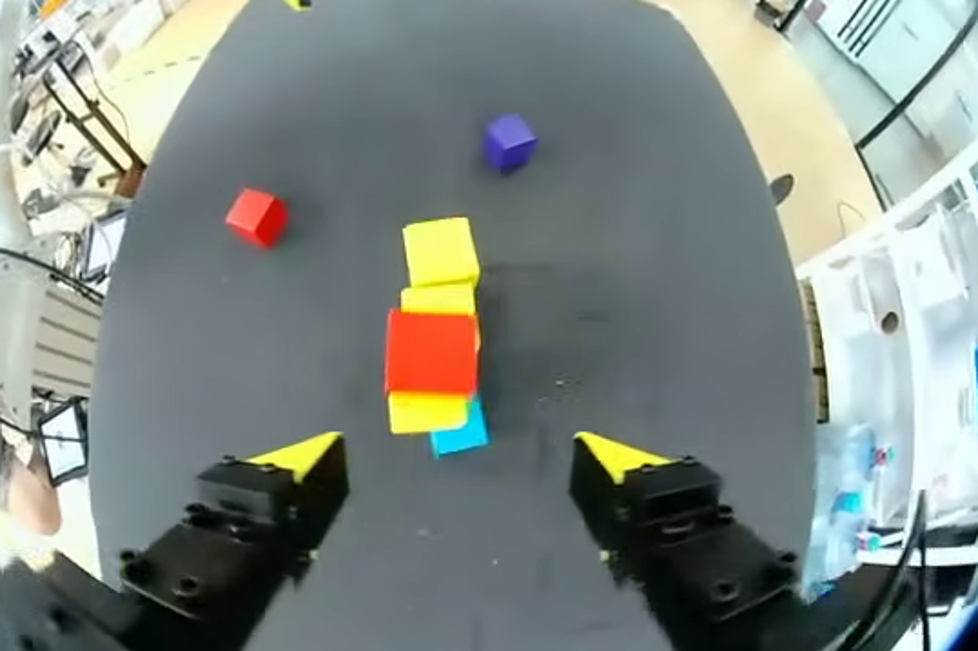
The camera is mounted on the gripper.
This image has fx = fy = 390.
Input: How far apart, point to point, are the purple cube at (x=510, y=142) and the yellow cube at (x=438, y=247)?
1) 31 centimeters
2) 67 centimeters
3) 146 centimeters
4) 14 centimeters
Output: 4) 14 centimeters
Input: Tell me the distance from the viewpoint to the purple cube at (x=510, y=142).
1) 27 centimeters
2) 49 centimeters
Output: 1) 27 centimeters
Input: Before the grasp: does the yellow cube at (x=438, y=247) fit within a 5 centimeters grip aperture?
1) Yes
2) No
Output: 1) Yes
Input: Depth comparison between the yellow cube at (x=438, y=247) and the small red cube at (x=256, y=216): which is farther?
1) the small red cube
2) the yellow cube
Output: 1) the small red cube
